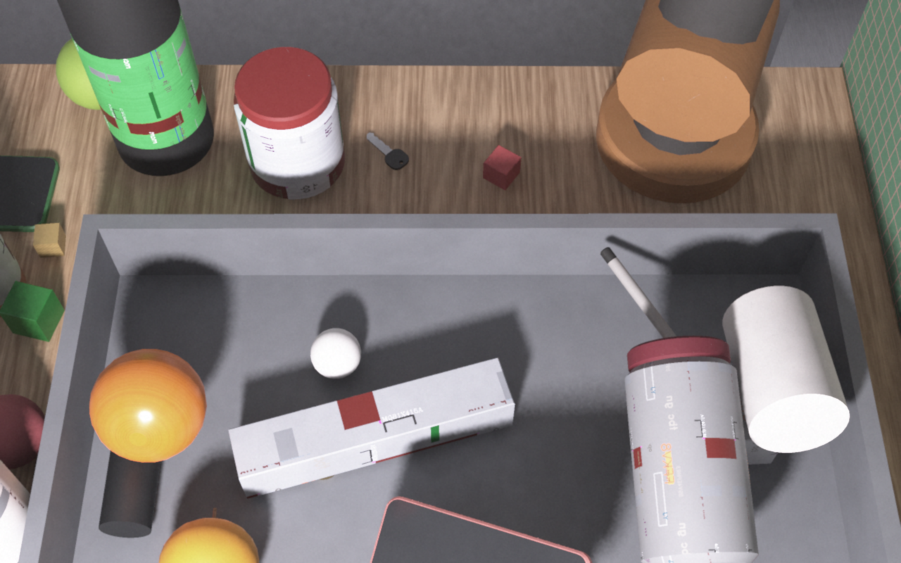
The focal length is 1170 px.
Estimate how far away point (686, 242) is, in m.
0.94
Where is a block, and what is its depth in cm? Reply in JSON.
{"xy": [32, 311], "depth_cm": 92.7}
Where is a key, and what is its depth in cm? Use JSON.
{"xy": [389, 153], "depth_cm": 104.8}
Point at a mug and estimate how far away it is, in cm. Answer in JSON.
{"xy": [784, 370], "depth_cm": 79.9}
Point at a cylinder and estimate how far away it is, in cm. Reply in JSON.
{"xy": [129, 497], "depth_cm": 84.6}
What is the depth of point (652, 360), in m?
0.81
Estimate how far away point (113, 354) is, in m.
0.95
